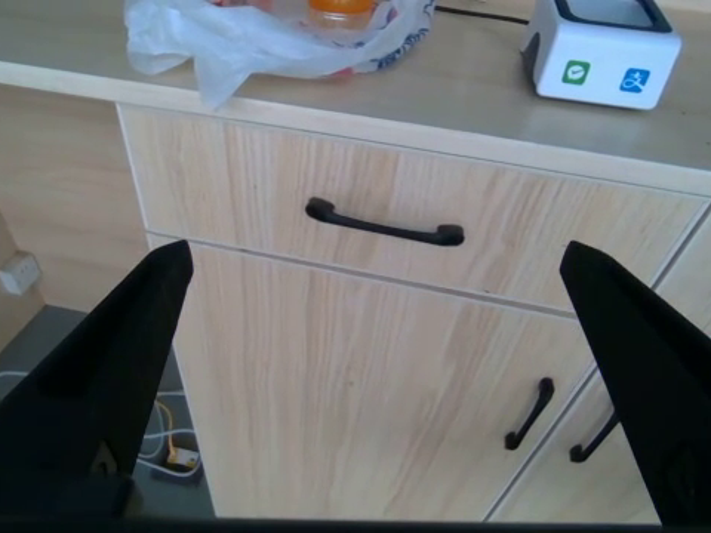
Question: i need the depth for point (637,39)
Give it in mm.
Answer: 383 mm

Question: Find the depth of point (270,191). Give it in mm.
Answer: 421 mm

Question: Point (168,28) is how far from the camera in mm?
Answer: 345 mm

Question: What's the range from the camera to point (486,101) in mm?
Answer: 403 mm

Question: Which of point (24,332) or point (348,49) is the shorter distance from the camera?
Answer: Point (348,49)

Question: i need the depth for point (135,150)
Give it in mm.
Answer: 419 mm

